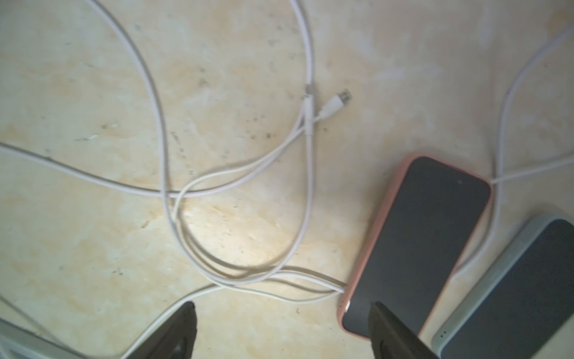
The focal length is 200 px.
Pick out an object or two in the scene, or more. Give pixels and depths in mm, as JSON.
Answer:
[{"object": "table", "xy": [93, 93], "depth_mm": 160}, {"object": "pink-cased phone", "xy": [419, 242], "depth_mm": 160}]

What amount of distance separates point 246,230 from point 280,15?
15.8 centimetres

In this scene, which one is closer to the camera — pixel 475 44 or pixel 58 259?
pixel 475 44

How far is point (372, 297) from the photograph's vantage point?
167mm

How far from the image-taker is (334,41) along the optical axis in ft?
0.49

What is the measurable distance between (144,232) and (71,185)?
7.1 centimetres

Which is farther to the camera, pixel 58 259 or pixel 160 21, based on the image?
pixel 58 259

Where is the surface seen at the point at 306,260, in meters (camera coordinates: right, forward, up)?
(0.020, 0.178, -0.061)

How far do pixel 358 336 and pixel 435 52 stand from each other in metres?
0.22

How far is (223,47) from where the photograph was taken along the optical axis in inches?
6.00

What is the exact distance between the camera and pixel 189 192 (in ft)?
0.56

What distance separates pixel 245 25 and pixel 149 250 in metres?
0.19

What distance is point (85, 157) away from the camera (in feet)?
0.55

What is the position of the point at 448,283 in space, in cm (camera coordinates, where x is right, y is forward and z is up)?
(14.6, 17.8, -8.0)

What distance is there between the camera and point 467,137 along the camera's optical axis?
0.521 feet

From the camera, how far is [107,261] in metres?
0.18

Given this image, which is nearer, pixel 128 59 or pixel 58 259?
pixel 128 59

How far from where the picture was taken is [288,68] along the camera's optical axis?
0.504 feet
